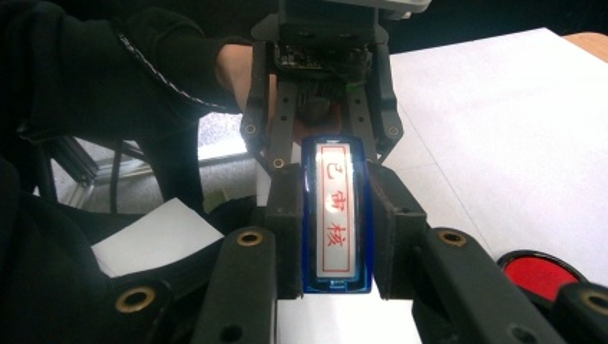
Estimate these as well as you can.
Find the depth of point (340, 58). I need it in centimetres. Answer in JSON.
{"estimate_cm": 15.9}
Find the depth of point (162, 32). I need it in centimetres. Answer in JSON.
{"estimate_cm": 26.1}
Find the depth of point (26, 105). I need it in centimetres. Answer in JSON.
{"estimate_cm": 28.6}
